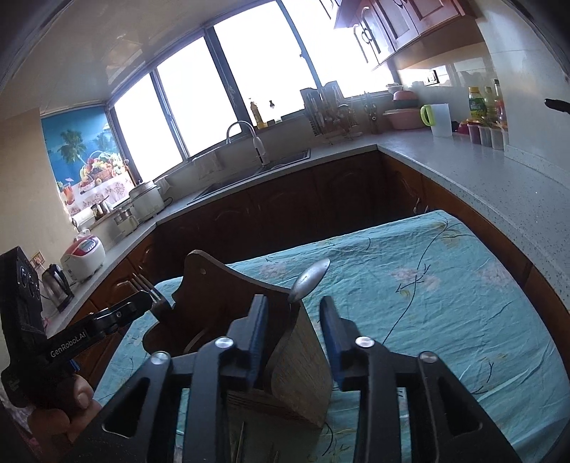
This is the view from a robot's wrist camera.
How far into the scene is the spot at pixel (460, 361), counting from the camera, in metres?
0.149
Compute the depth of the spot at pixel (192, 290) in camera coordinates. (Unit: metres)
0.168
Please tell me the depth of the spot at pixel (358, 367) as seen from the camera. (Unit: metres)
0.072
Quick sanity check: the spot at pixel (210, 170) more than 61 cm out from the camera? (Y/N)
Y.
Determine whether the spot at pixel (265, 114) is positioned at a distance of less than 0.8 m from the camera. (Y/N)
N.
